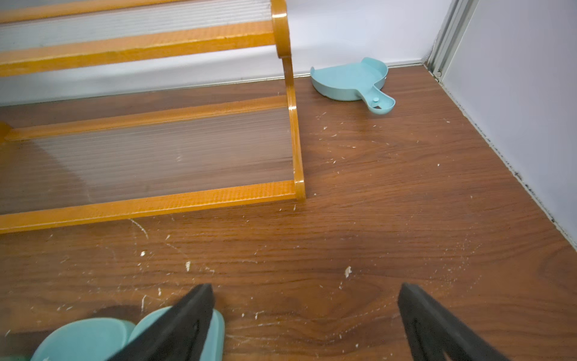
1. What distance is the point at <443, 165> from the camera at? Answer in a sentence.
The point at <443, 165> is at a depth of 271 millimetres.
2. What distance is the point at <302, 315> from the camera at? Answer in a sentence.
The point at <302, 315> is at a depth of 183 millimetres.
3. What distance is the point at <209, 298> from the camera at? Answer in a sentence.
The point at <209, 298> is at a depth of 92 millimetres.
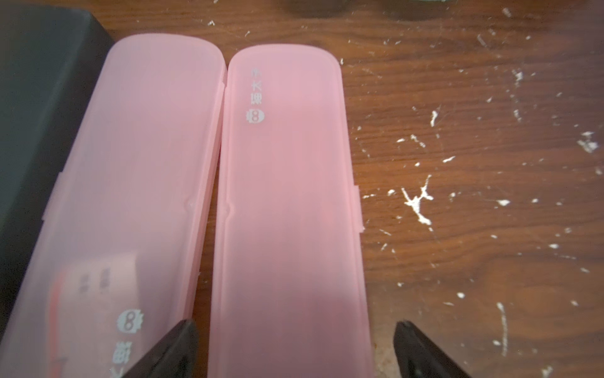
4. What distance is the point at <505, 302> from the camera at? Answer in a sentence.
The point at <505, 302> is at a depth of 128 millimetres.
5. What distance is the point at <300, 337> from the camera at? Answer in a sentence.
The point at <300, 337> is at a depth of 97 millimetres.
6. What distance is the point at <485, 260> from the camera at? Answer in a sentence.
The point at <485, 260> is at a depth of 134 millimetres.
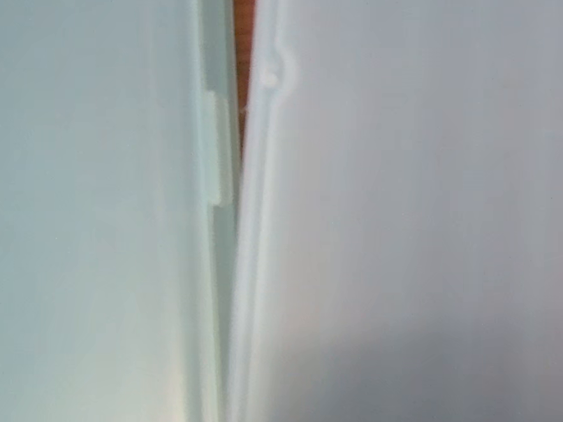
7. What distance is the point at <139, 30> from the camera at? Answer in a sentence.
The point at <139, 30> is at a depth of 134 millimetres.
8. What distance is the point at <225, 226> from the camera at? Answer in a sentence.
The point at <225, 226> is at a depth of 121 millimetres.
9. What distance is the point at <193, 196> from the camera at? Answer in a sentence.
The point at <193, 196> is at a depth of 126 millimetres.
